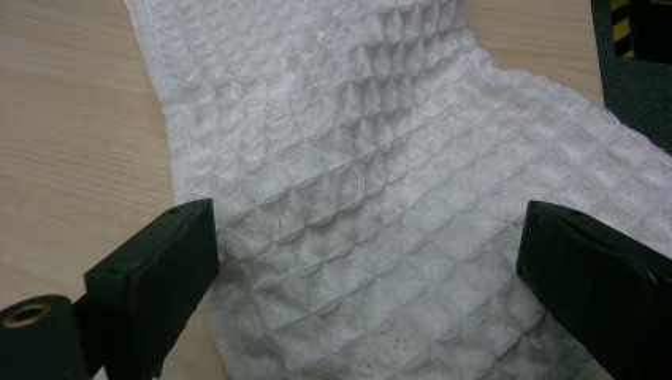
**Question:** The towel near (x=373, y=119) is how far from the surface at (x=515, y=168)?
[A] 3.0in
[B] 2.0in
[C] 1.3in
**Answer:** [B] 2.0in

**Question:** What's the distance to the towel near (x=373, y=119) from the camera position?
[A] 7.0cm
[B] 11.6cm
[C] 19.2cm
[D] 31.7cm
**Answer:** [B] 11.6cm

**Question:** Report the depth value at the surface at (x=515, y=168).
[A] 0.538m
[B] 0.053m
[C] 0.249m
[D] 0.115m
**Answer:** [D] 0.115m

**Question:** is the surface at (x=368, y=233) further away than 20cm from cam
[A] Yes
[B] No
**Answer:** [B] No

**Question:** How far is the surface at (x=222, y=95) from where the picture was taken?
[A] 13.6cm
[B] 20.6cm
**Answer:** [A] 13.6cm

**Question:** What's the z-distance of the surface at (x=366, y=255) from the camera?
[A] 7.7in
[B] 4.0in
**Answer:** [B] 4.0in

